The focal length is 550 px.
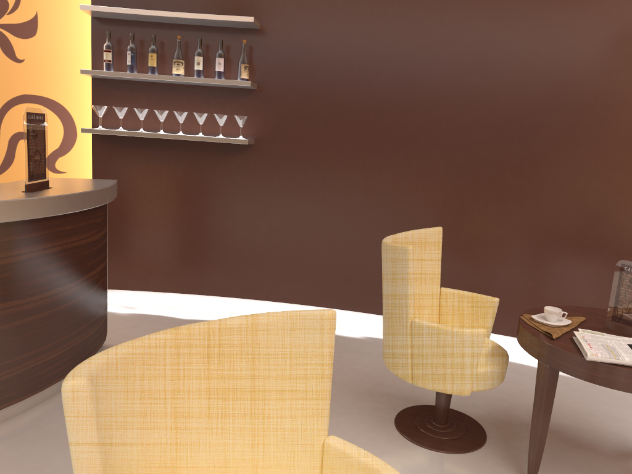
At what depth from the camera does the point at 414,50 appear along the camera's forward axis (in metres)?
3.99

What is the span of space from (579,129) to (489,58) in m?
0.78

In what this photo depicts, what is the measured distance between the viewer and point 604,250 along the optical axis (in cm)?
377

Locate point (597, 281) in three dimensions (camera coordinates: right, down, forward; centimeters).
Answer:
(196, 31, 381)

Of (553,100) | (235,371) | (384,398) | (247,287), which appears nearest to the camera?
(235,371)

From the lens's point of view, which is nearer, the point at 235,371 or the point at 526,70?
the point at 235,371

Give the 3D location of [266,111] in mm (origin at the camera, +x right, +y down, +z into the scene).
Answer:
(-383, -979, 4267)

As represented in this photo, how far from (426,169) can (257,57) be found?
1553 mm

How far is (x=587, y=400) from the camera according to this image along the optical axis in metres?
3.35

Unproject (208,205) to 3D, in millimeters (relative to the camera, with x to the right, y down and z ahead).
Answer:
(-868, -253, 4436)

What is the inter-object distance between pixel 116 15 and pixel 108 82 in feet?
1.67

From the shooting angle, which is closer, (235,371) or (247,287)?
(235,371)

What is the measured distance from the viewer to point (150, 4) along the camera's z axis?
4.16 m

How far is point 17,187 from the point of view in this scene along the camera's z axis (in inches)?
112

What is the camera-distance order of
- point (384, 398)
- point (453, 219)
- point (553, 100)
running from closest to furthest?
point (384, 398) < point (553, 100) < point (453, 219)

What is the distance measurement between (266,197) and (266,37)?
48.3 inches

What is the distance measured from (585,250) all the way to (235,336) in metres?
3.17

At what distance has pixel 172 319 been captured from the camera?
4.24 metres

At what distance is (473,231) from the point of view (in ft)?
13.4

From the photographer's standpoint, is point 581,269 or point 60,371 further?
point 581,269

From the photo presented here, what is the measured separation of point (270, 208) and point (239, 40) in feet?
4.30

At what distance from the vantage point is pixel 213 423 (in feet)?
4.66

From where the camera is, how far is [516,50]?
149 inches
